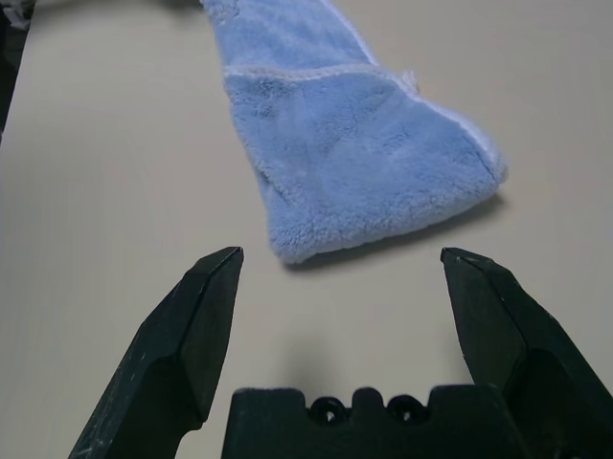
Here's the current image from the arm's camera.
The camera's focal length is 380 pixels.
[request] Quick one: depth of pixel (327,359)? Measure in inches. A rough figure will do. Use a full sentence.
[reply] The depth of pixel (327,359) is 7 inches.
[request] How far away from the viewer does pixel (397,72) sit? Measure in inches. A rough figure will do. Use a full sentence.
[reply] The camera sees pixel (397,72) at a depth of 12 inches.
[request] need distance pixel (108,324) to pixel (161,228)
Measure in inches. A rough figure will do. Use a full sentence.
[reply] The estimated distance from pixel (161,228) to pixel (108,324) is 2 inches.
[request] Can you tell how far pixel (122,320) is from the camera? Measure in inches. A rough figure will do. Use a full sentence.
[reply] Along the camera's viewing axis, pixel (122,320) is 7 inches out.
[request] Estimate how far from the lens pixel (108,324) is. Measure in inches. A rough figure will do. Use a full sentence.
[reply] The distance from the camera to pixel (108,324) is 7 inches.
